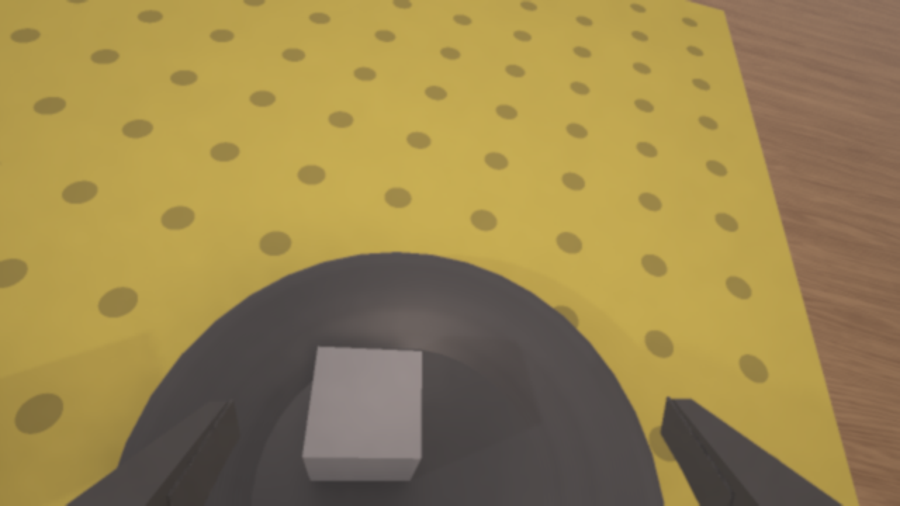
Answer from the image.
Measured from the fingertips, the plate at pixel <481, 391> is 12.6 centimeters away.
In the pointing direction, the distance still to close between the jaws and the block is 5.5 centimeters.
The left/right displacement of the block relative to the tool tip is 3.1 centimeters left.
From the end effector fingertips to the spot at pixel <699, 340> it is 21.6 centimeters.
